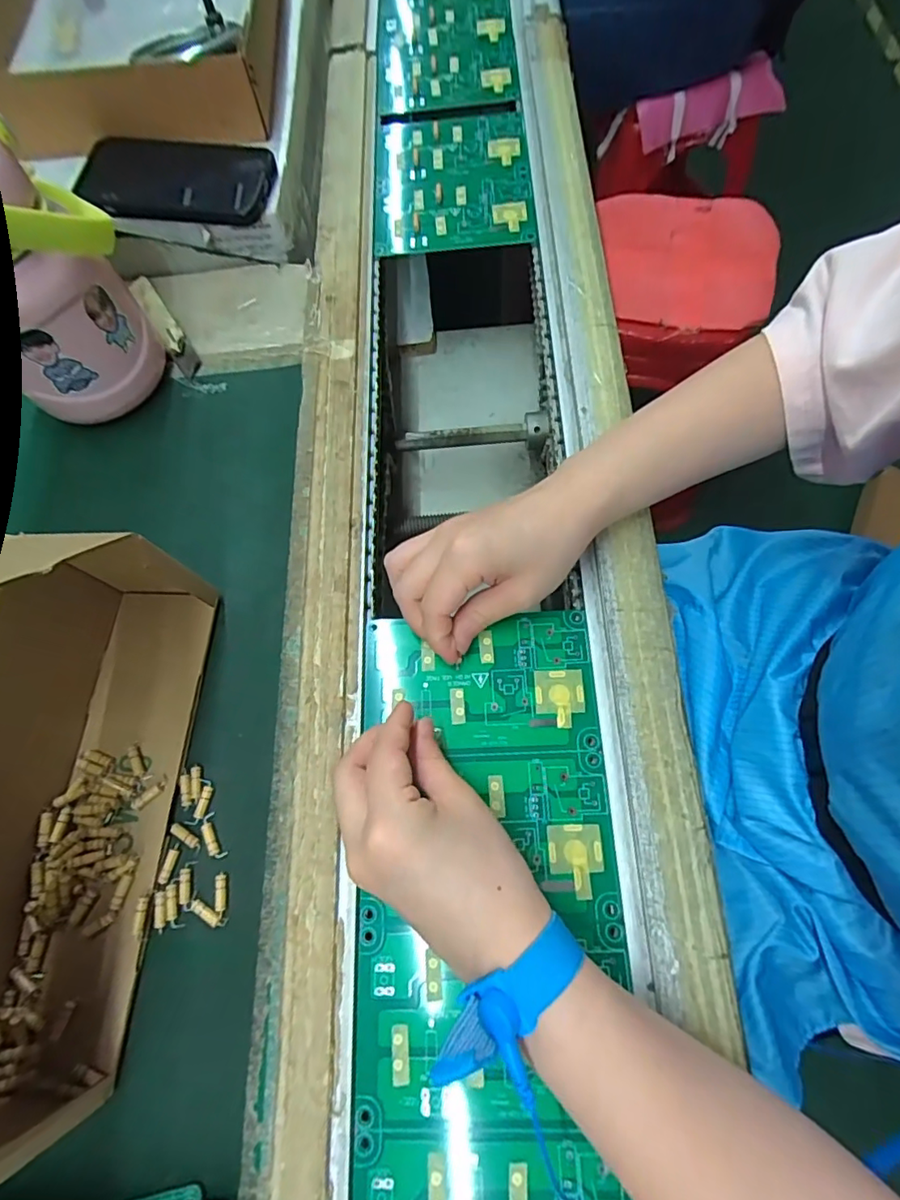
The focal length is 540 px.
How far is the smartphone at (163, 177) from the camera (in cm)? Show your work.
Edge pixels: (80, 174), (273, 188)
Real span across the line of sight ≈ 14.9 cm
Apparent span = √((273 − 80)² + (188 − 174)²) = 194 px
Depth = focal length × real span / apparent span = 540 × 14.9 / 194 = 41.5 cm
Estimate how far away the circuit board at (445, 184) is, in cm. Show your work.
Edge pixels: (375, 184), (531, 184)
Real span across the line of sight ≈ 13.7 cm
Apparent span = 531 − 375 = 156 px
Depth = focal length × real span / apparent span = 540 × 13.7 / 156 = 47.4 cm
